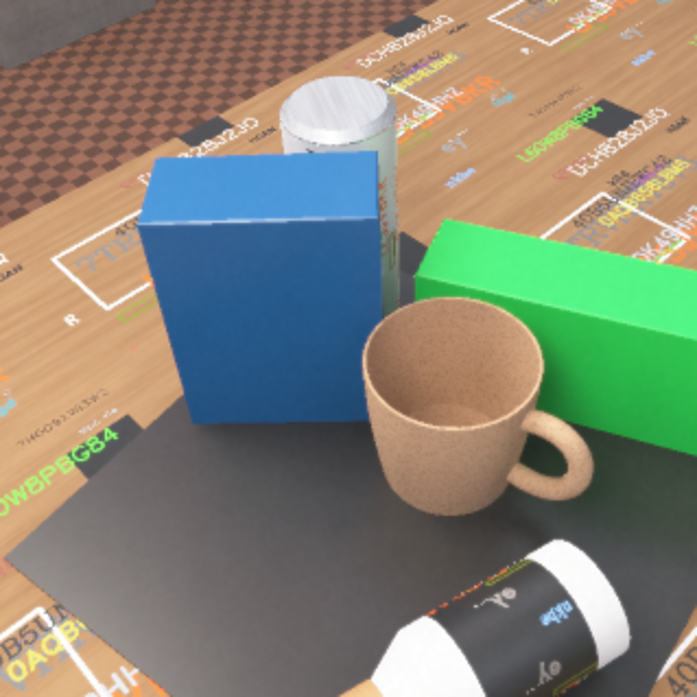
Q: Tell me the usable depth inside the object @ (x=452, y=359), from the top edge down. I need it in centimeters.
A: 6.7
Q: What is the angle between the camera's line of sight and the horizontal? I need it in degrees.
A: 47
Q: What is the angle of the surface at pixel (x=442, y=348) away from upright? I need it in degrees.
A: 5
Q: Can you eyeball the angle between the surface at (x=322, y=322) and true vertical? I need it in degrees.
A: 0
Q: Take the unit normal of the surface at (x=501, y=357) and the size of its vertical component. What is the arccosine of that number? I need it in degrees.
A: 86
